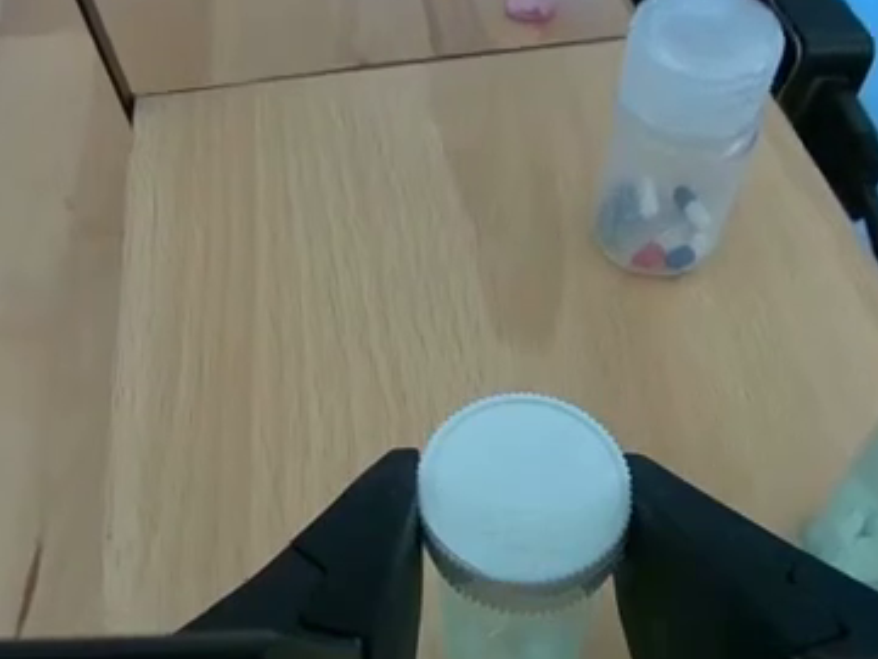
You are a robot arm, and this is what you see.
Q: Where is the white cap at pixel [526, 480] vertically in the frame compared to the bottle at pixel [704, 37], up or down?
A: down
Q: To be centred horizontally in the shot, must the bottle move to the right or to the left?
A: left
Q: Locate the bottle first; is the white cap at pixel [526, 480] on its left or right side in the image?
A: left
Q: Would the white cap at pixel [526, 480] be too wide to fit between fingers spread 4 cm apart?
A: no
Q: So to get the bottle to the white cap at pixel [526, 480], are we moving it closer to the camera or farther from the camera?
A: closer
